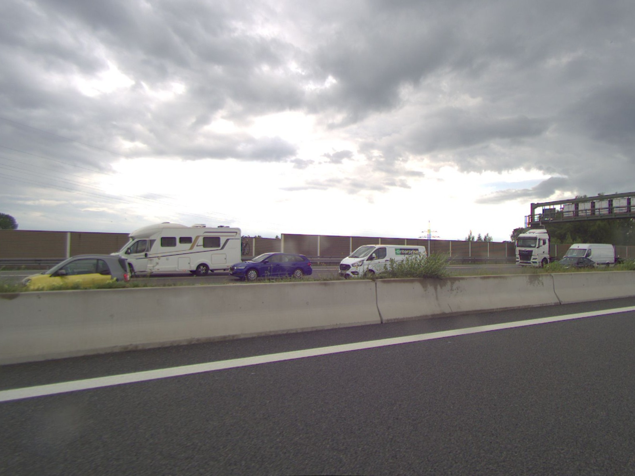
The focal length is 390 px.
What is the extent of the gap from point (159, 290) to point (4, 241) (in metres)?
36.0

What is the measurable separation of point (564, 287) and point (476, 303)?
3924 mm

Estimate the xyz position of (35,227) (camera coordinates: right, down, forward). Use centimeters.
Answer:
(-2406, -81, 3423)

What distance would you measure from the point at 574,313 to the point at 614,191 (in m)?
48.3

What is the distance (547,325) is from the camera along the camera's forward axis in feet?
23.3

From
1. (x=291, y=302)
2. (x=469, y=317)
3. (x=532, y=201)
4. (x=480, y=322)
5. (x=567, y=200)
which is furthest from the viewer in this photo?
(x=532, y=201)

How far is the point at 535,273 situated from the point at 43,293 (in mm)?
10632

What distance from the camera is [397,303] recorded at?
25.6 feet

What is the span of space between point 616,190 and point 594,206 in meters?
3.03

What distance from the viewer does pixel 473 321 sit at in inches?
286

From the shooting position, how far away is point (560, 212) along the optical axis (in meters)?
50.4

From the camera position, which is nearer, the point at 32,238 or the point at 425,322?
the point at 425,322

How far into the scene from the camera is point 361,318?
7224 mm

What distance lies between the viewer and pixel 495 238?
180 feet

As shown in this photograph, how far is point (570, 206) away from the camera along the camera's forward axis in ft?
161

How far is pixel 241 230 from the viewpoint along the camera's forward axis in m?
24.2

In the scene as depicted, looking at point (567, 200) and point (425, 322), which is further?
point (567, 200)

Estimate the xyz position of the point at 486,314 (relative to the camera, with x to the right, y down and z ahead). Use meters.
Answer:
(3.56, 1.54, 8.08)

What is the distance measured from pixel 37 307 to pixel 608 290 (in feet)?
46.6

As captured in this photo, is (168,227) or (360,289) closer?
(360,289)

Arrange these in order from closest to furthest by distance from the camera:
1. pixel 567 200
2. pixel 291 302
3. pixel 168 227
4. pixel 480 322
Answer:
1. pixel 291 302
2. pixel 480 322
3. pixel 168 227
4. pixel 567 200

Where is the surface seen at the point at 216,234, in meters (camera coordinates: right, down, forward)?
(-6.03, -0.20, 23.60)

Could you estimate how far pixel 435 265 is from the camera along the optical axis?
27.4 ft
